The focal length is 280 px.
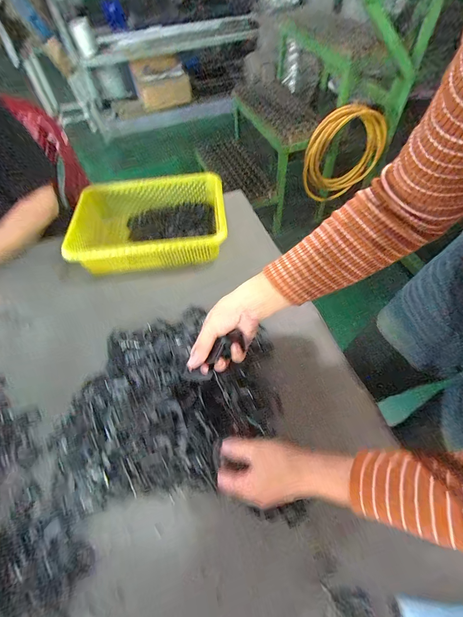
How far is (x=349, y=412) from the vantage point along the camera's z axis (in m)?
0.474

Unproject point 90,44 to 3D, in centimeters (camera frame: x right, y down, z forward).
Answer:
(-95.6, -179.1, 189.8)

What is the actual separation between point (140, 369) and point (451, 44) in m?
1.667

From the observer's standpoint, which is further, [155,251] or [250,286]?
[155,251]

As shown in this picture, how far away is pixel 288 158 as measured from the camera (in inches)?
51.21

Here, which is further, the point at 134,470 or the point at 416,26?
the point at 416,26

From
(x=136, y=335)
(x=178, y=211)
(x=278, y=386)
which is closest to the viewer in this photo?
(x=278, y=386)

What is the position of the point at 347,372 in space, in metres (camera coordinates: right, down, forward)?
(0.207, 0.114, 0.501)

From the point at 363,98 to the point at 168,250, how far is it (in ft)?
4.241

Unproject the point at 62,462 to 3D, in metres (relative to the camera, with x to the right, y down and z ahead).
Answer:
(-0.266, 0.243, 0.442)

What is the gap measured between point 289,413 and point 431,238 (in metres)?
0.330

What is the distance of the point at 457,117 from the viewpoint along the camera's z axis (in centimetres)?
20.3

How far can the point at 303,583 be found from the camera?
1.177ft

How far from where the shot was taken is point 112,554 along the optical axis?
379 millimetres

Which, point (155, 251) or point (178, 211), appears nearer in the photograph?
point (155, 251)

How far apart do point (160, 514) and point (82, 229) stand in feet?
2.117

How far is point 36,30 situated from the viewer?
142.4cm

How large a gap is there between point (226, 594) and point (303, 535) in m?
0.121

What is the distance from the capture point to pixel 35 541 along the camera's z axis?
396 mm

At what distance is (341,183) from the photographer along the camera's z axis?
1.432 metres

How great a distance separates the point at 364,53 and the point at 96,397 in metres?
1.550

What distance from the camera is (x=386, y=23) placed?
3.344 ft

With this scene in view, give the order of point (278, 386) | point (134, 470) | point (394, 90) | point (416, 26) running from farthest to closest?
point (394, 90) > point (416, 26) > point (278, 386) > point (134, 470)
